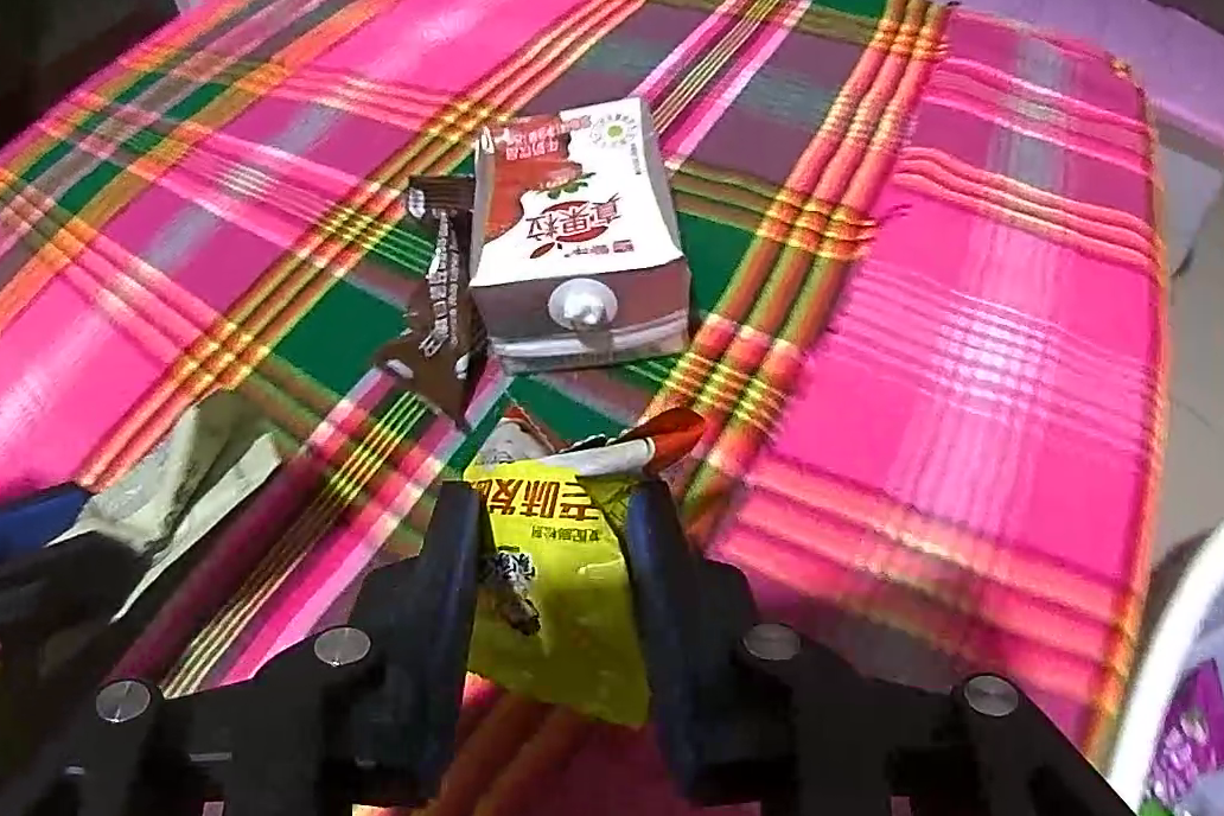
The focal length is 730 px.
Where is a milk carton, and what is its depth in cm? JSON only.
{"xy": [581, 274], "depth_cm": 16.8}
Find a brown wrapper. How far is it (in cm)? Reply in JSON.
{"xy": [435, 355], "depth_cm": 18.7}
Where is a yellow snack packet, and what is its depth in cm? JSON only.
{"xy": [554, 628], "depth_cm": 11.4}
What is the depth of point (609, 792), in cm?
12.2
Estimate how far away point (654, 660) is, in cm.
8.3
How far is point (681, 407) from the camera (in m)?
0.180
